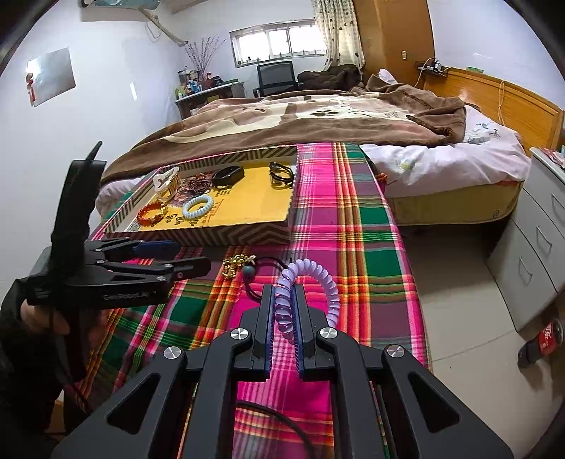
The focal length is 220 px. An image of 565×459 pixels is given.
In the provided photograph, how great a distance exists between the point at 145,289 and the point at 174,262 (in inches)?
1.85

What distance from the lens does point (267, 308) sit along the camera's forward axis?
0.306 ft

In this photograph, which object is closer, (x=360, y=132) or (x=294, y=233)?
(x=294, y=233)

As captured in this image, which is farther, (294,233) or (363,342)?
(294,233)

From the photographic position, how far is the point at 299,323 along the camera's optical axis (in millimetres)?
84

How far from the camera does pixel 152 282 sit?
5.11 inches

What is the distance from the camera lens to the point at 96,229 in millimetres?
374

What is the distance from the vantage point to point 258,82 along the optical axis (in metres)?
2.188

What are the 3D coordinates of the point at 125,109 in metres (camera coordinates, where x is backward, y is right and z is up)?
(-1.304, -1.371, 1.125)

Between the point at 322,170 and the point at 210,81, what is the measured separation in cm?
264.5

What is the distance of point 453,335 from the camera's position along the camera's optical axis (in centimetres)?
52.3

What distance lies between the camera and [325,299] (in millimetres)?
191

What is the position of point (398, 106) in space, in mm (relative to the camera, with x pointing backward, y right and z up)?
(-1072, 761, 846)

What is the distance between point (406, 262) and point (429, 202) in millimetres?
493

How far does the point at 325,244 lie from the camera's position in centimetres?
24.2

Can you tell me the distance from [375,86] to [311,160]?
170.2 cm

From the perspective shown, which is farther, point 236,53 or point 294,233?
point 236,53
